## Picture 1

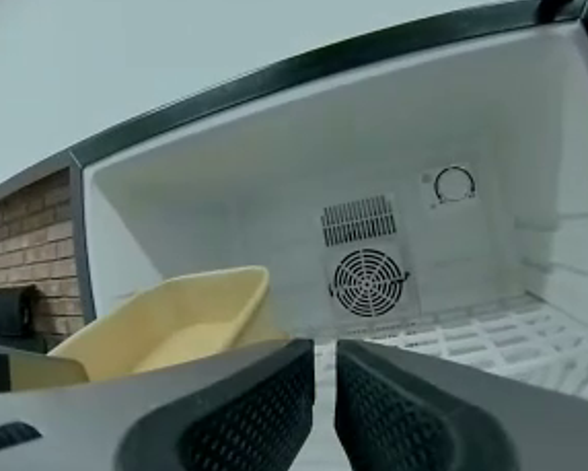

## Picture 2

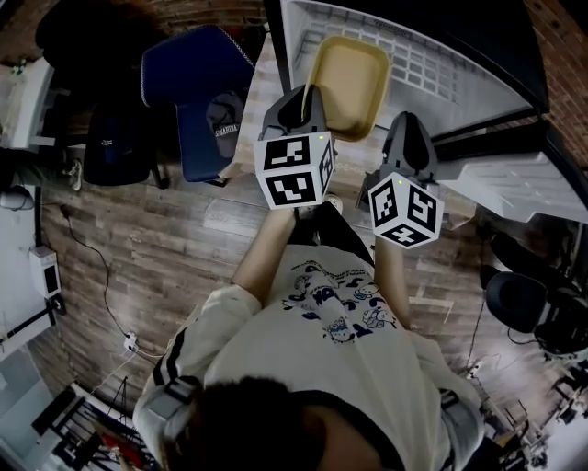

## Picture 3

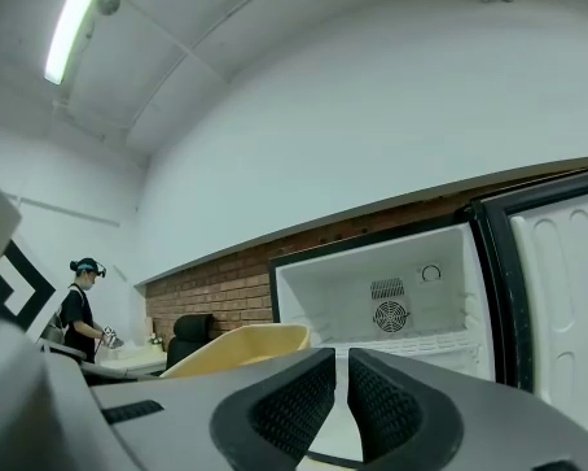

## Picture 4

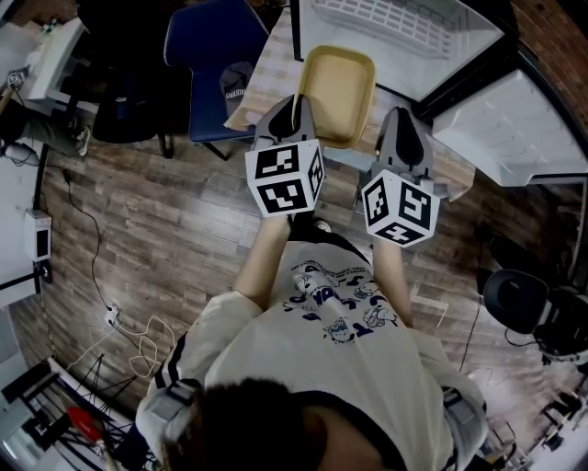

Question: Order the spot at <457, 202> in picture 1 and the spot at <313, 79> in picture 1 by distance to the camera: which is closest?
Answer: the spot at <313, 79> in picture 1

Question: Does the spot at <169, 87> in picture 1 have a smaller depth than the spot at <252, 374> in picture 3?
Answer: no

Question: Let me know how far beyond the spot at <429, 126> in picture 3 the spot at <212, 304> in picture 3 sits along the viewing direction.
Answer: 27.9 in

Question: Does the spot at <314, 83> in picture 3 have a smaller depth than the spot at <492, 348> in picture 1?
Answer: no

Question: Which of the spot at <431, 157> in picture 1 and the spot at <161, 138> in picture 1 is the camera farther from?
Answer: the spot at <431, 157> in picture 1

